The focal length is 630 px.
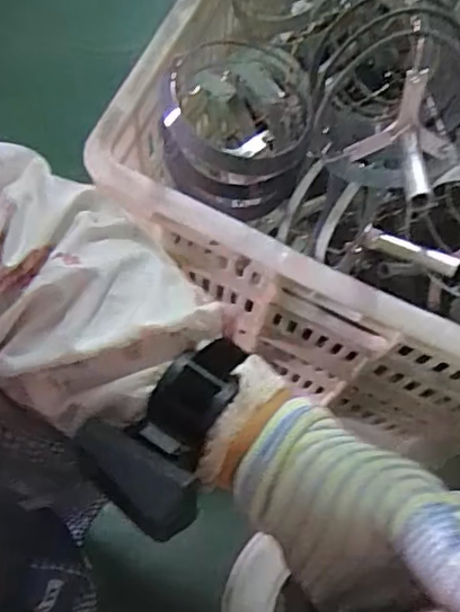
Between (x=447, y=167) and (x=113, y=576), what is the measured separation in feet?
1.962

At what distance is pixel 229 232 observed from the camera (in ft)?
1.583

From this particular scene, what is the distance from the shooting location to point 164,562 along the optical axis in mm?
757

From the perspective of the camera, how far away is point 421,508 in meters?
0.242

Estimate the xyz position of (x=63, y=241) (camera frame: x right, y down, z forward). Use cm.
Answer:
(-8.7, -3.2, 32.6)

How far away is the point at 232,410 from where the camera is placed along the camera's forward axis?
0.302 meters

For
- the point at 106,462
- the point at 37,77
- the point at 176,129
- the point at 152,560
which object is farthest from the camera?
the point at 37,77

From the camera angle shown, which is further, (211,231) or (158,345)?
(211,231)

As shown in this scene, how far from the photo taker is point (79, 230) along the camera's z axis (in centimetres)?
33.9

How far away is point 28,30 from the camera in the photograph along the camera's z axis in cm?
102.2

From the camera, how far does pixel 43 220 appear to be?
34.1 cm

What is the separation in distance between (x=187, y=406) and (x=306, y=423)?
2.30 inches

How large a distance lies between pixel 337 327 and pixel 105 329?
289mm

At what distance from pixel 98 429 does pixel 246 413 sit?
7.9 centimetres

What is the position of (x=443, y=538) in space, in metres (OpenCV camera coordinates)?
(0.080, 0.089, 0.235)

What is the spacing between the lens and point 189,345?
321mm

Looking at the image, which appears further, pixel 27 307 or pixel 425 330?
pixel 425 330

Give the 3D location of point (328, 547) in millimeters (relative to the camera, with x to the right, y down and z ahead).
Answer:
(42, 104, 263)

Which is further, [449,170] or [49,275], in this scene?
[449,170]

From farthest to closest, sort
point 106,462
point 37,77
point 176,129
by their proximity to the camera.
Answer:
point 37,77, point 176,129, point 106,462

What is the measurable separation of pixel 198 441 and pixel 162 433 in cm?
1.9

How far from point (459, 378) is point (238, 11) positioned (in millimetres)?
361

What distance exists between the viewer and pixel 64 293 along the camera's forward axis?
31.4 centimetres
